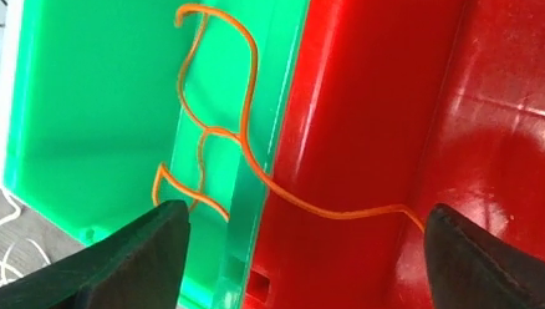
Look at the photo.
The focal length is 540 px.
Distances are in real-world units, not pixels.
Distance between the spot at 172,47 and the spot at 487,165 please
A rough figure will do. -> About 0.14 metres
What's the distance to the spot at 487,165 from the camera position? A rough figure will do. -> About 0.18 metres
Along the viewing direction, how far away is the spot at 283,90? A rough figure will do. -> About 0.13 metres
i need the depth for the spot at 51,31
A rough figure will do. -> About 0.20 metres
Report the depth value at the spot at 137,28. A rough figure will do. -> About 0.23 metres
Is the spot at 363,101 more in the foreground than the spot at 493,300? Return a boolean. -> False
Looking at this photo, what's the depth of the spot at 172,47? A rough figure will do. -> About 0.24 metres
